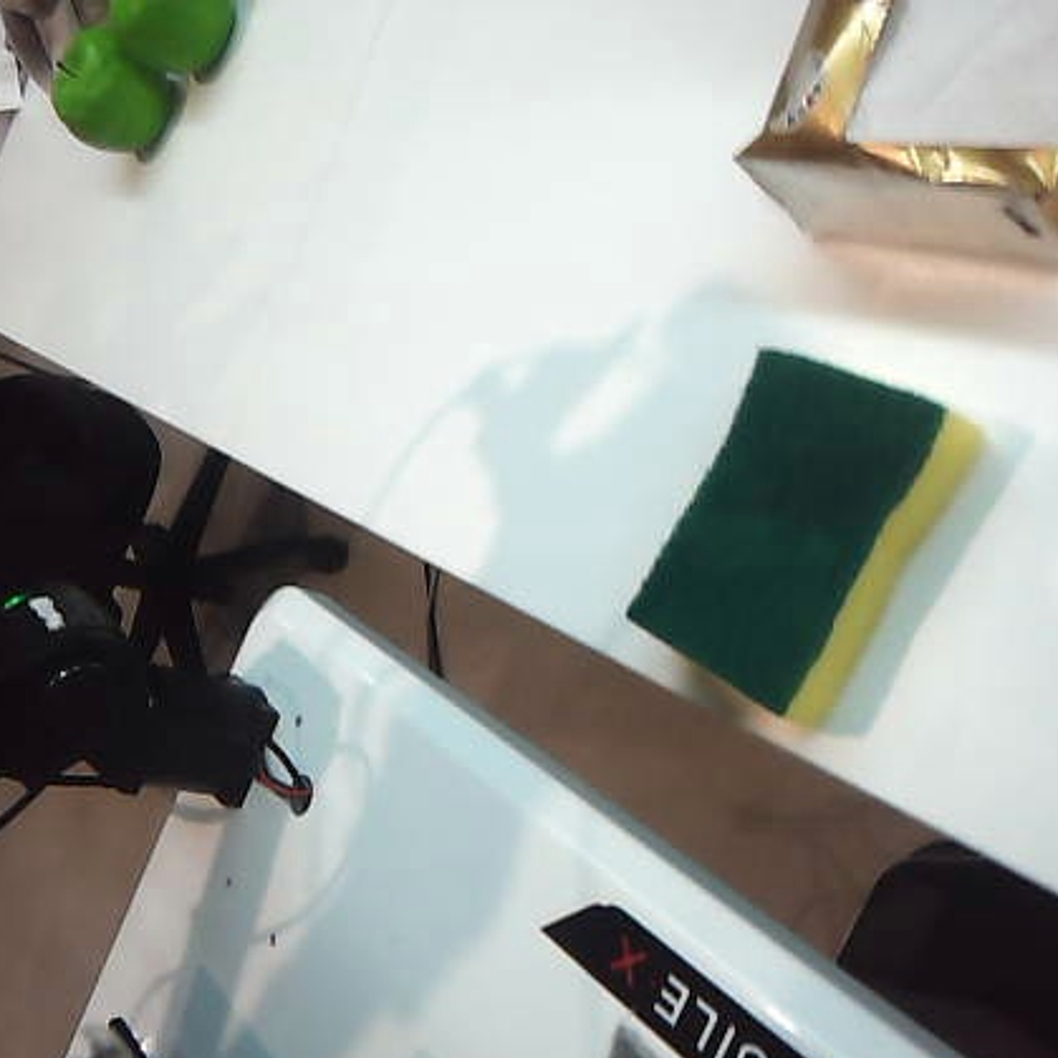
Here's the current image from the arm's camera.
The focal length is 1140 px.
> If the tissue pack and the sponge swapped places, on which side of the sponge would the tissue pack then be in the image, left or right?
left
> If crop_x is updated from the tissue pack's center x to the sponge's center x, does the crop move toward the right or left?
left
